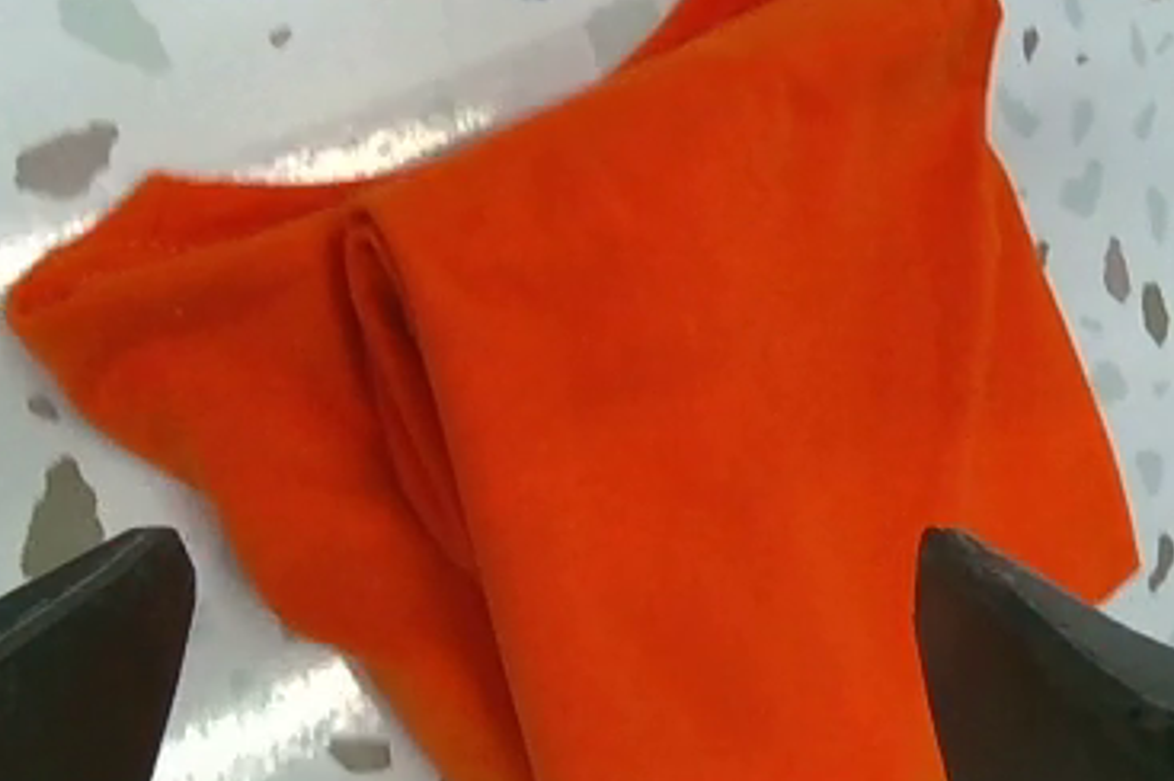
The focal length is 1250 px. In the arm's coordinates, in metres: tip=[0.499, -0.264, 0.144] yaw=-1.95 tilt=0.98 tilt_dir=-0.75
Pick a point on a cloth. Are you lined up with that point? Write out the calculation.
Cloth: pixel (583, 417)
Spot straight below the gripper: (300, 492)
Gap right in the picture ≈ 0.047 m
Gap up in the picture ≈ 0.014 m
Picture right, in the arm's axes = (cos(yaw), sin(yaw)) = (cos(-1.95), sin(-1.95)) = (-0.370, -0.929)
Picture up, in the arm's axes = (-sin(yaw), cos(yaw)) = (0.929, -0.370)
Move = gap right × picture right + gap up × picture up = 0.047 × (-0.370, -0.929) + 0.014 × (0.929, -0.370) = (-0.004, -0.049) m
Goal = tip + move = (0.499, -0.264) + (-0.004, -0.049) = (0.495, -0.313) m
Length of the move = √((-0.004)² + (-0.049)²) = 0.049 m
Lined up (within 0.02 m)? 0.049 ≥ 0.02, so no
